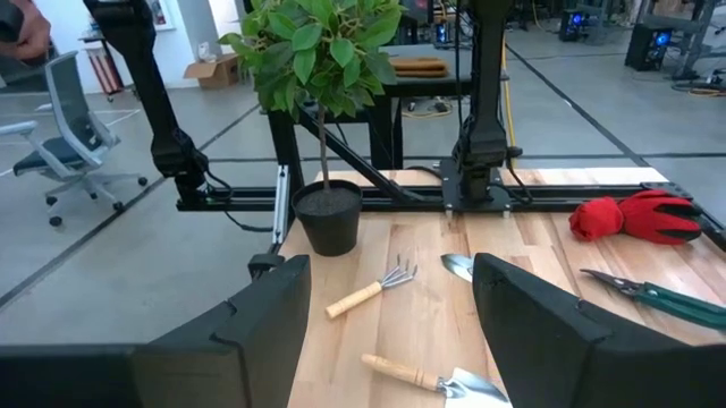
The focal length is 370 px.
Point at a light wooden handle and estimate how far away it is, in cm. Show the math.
Pixel: (356, 298)
Edge pixels: (327, 314), (381, 285)
Apparent size = √((381 − 327)² + (314 − 285)²) = 61 px
Physical size ≈ 9.2 cm
Distance from the camera = focal length × physical size / apparent size = 370 × 9.2 / 61 = 55.8 cm
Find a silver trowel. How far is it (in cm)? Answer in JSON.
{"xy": [470, 391], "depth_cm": 40.3}
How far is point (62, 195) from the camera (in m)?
2.87
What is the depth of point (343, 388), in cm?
43.2
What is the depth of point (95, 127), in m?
2.56
